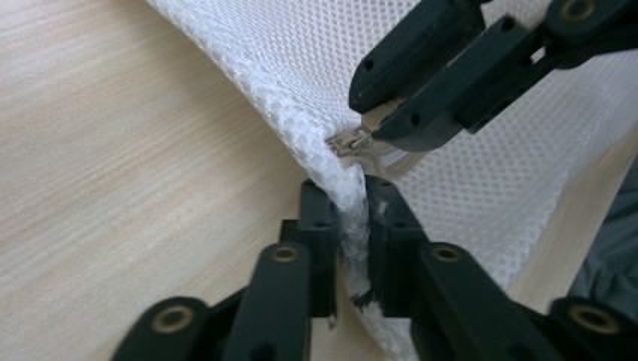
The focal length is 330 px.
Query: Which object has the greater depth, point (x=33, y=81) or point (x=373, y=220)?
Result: point (x=33, y=81)
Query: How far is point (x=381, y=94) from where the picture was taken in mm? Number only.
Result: 94
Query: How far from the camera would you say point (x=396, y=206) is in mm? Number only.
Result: 83
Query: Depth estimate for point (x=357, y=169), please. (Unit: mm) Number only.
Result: 90
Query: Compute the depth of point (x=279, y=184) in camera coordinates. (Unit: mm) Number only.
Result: 128
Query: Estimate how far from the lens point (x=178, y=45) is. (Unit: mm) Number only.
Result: 139
